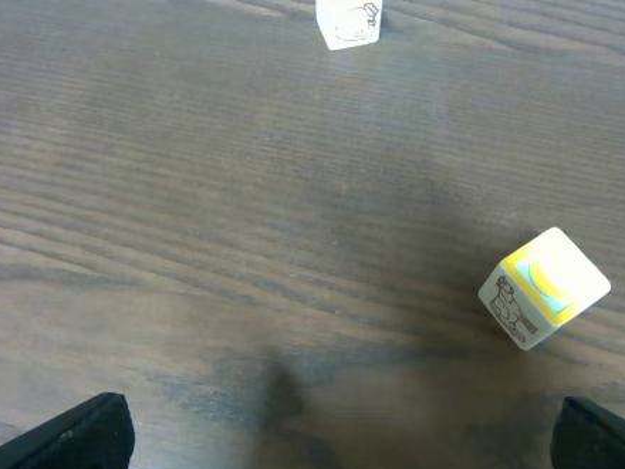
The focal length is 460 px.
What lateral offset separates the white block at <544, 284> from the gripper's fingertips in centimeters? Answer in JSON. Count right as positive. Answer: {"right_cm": 7.4}
